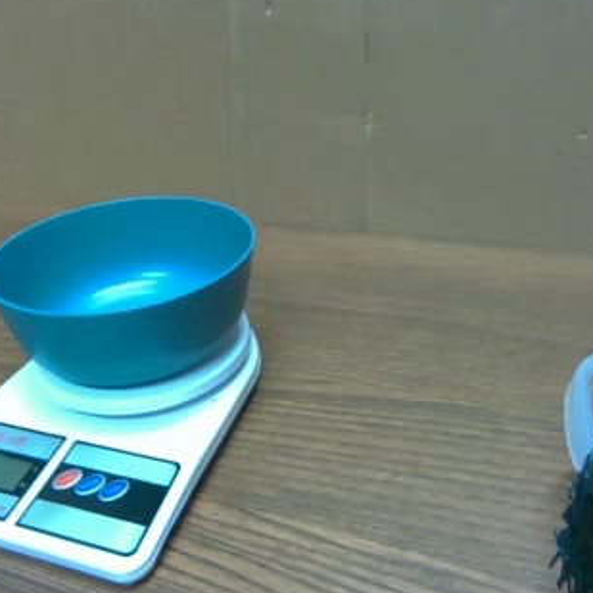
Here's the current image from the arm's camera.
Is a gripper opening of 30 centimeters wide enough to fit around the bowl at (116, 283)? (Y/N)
Y.
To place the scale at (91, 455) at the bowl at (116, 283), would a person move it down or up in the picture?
Up.
